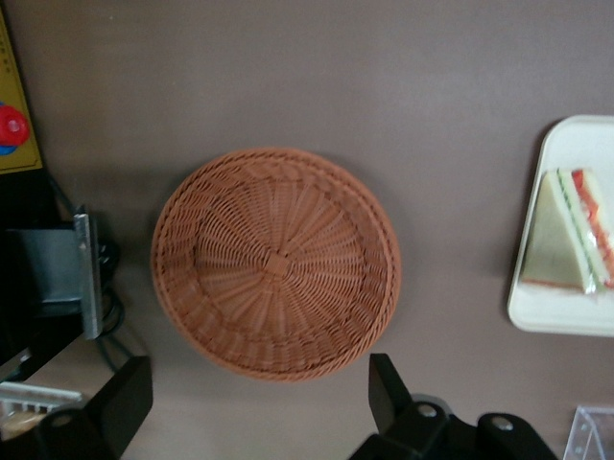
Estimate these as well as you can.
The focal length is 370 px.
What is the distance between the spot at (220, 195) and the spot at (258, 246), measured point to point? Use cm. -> Roughly 8 cm in a straight line.
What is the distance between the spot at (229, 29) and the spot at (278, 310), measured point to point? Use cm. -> Roughly 34 cm in a straight line.
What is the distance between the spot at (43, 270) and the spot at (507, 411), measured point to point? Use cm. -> Roughly 65 cm in a straight line.
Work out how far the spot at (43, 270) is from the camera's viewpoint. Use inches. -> Around 18 in.
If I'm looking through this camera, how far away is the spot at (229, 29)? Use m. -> Its depth is about 0.41 m.
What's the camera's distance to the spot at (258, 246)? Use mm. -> 470 mm.
